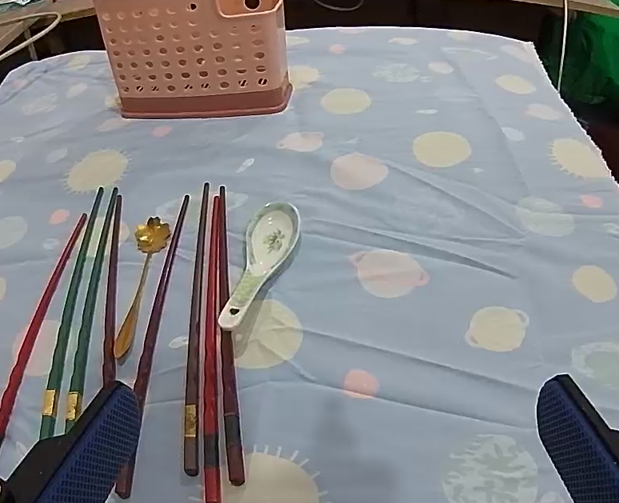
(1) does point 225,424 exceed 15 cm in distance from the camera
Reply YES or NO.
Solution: YES.
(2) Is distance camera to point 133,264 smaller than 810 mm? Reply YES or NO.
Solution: YES.
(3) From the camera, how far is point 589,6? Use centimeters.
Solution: 71.3
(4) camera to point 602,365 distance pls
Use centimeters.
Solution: 26.2
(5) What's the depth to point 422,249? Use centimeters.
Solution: 33.8
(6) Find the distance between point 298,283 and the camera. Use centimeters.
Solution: 32.5
